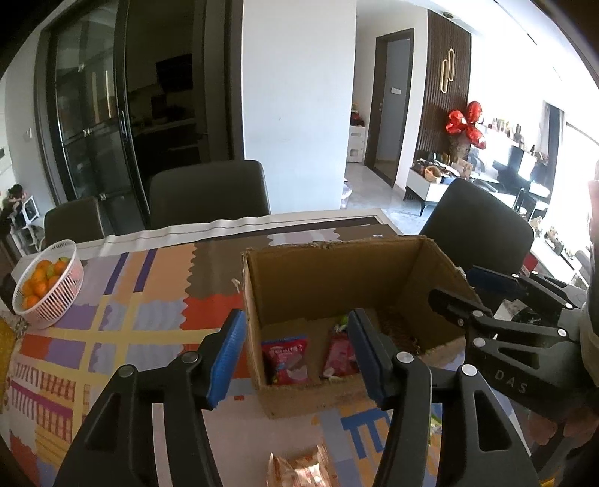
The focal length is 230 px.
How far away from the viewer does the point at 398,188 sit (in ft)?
8.17

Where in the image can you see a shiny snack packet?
(303, 468)

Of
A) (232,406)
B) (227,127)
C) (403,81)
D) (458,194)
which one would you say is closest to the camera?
(232,406)

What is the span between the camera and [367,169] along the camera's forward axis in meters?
3.19

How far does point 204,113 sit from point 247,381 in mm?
1482

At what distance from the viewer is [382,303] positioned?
0.34m

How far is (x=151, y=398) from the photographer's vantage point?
0.06 meters

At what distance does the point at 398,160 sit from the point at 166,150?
9.912ft

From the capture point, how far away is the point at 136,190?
122.6 cm

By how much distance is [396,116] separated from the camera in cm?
264.2

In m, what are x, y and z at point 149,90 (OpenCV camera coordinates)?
(-2.064, -2.304, 2.115)

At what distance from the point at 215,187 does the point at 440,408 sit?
2.379 ft

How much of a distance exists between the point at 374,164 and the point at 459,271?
3.55m

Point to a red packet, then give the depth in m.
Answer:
[286, 360], 0.242 m

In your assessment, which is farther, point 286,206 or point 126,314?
point 286,206

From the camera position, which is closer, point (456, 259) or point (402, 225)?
point (456, 259)

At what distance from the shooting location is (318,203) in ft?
4.78

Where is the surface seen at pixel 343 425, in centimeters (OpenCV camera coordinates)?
(5.7, 20.8, 22.2)

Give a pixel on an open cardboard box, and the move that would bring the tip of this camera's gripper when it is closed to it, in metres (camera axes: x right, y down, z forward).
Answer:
(330, 277), offset (0.041, -0.007, 0.148)

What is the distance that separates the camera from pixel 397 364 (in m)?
0.07
